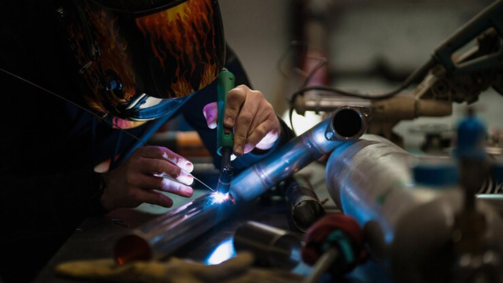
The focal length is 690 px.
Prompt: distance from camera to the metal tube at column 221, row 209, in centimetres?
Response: Its depth is about 104.6 cm.

